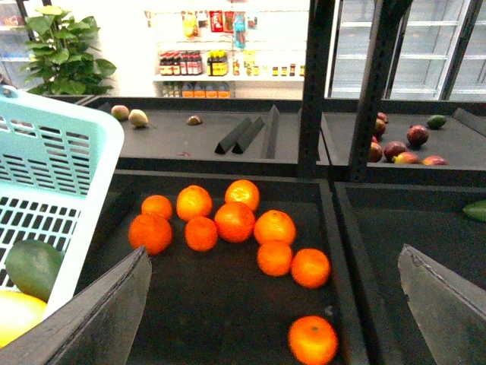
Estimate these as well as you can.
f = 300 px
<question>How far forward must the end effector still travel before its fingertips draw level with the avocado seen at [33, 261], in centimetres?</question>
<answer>17.6 centimeters</answer>
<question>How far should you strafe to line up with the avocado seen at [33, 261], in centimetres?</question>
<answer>24.9 centimeters to the left</answer>
